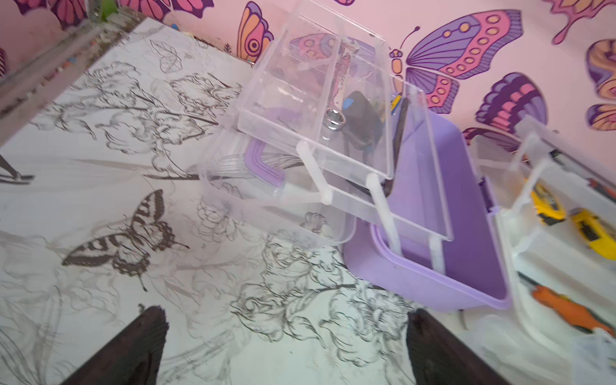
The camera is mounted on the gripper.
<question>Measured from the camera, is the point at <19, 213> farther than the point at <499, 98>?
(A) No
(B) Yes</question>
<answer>A</answer>
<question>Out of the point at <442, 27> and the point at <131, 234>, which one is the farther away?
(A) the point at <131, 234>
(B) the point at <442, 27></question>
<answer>B</answer>
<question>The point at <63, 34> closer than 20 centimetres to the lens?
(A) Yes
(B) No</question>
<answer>B</answer>
